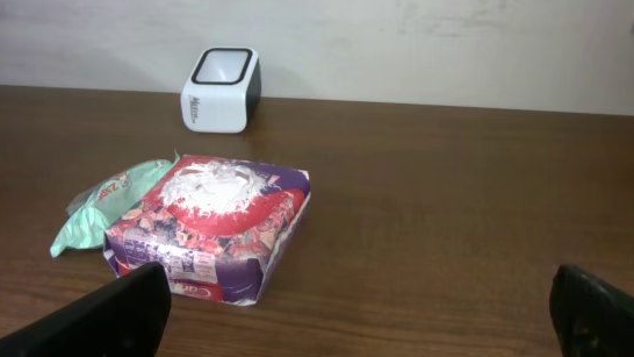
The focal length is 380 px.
Q: Is the green packet left or right of the gripper, and by how much?
A: Left 22.2 cm.
Q: What distance along the pointing axis separates the jaws from the green packet?
A: 20.0 cm.
